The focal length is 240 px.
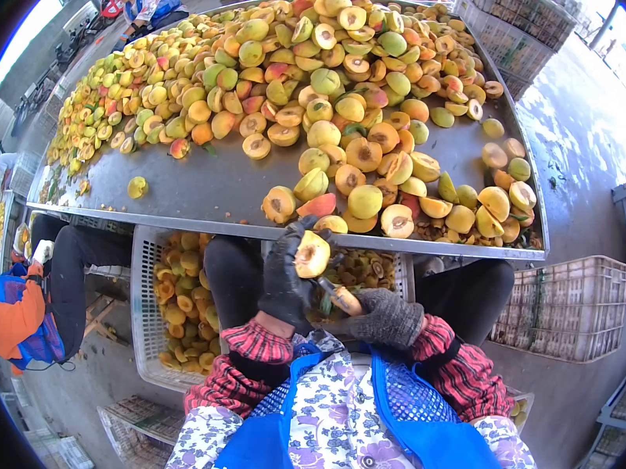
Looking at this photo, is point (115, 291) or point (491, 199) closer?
point (491, 199)

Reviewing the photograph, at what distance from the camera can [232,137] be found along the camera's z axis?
53.2 cm

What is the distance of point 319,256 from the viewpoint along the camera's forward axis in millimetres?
338

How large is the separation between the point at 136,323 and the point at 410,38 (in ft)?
3.67

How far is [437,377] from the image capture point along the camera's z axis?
0.858 feet

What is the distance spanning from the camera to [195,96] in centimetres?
47.9

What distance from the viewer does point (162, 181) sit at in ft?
1.70

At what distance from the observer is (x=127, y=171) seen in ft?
1.81

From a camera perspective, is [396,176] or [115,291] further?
[115,291]

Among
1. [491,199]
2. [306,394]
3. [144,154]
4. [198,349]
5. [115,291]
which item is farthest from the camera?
[115,291]

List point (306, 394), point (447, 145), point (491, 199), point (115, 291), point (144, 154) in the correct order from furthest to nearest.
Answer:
point (115, 291) > point (144, 154) > point (447, 145) > point (491, 199) > point (306, 394)

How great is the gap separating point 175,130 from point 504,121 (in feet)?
3.02

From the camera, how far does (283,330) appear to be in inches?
11.88

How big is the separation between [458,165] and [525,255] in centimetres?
25.5

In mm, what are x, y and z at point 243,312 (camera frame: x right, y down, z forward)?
(-124, 137, 399)

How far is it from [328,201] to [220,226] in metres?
0.20

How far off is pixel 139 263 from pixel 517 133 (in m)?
1.20

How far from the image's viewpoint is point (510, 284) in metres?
0.34

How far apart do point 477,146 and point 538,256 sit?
1.022ft

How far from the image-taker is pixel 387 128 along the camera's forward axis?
43.9 cm

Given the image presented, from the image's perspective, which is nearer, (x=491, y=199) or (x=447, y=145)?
(x=491, y=199)

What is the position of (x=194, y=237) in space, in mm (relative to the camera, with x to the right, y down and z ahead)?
(-350, 9, 651)

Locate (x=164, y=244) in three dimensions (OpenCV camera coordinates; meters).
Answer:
(-0.555, 0.040, 0.776)
